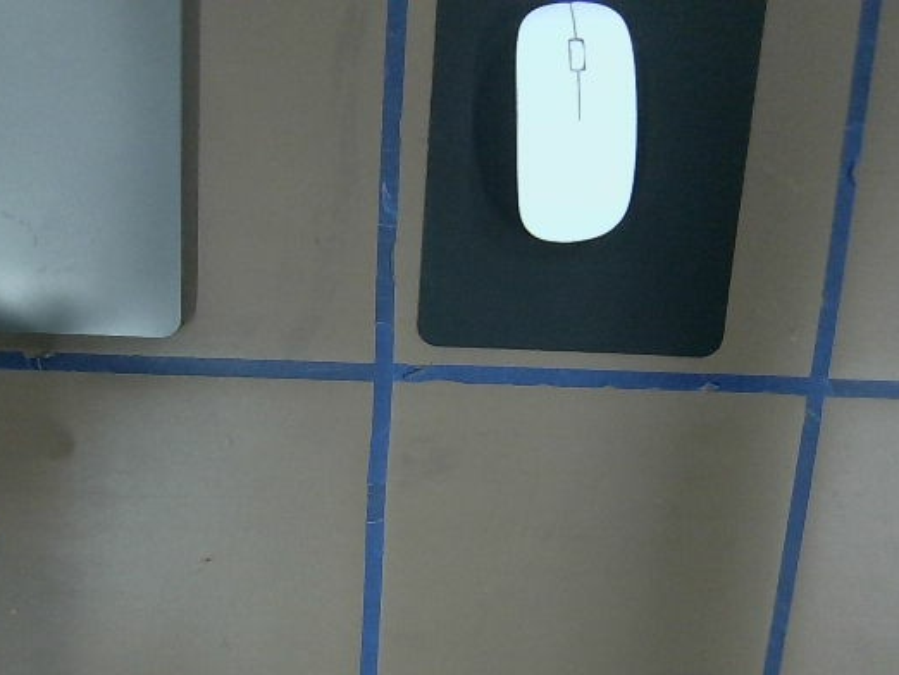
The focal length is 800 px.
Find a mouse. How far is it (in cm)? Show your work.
Location: (576, 55)
Edges: (517, 122), (636, 122)
Size in the image = 636 - 517 = 119 px
Real size ≈ 5.8 cm
Distance = focal length × real size / size in the image = 800 × 5.8 / 119 = 39.0 cm
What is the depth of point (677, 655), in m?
0.470
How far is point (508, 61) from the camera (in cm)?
40.0
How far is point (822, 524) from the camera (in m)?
0.454
